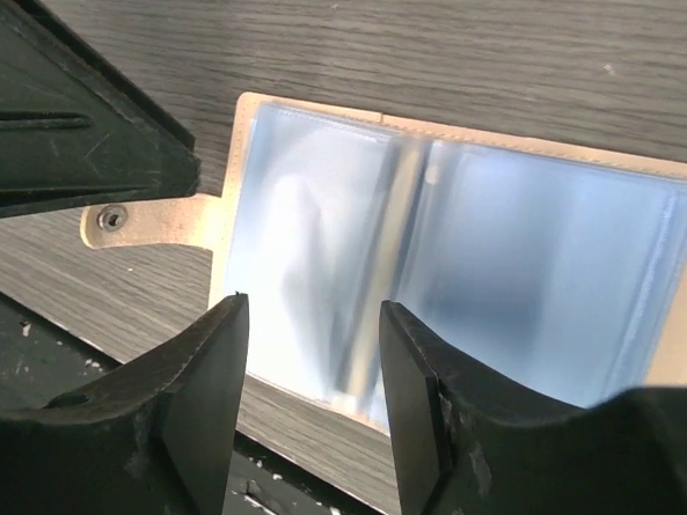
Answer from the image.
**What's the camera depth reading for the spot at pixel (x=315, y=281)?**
It's 172 mm away.

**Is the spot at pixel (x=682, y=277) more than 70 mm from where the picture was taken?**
yes

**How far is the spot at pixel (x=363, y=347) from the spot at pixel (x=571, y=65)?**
I get 103 mm.

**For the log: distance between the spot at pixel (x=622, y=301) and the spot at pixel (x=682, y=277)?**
I get 15 mm.

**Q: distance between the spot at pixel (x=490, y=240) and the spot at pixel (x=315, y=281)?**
Approximately 59 mm.

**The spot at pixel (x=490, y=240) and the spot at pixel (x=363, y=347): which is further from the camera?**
My answer is the spot at pixel (x=363, y=347).

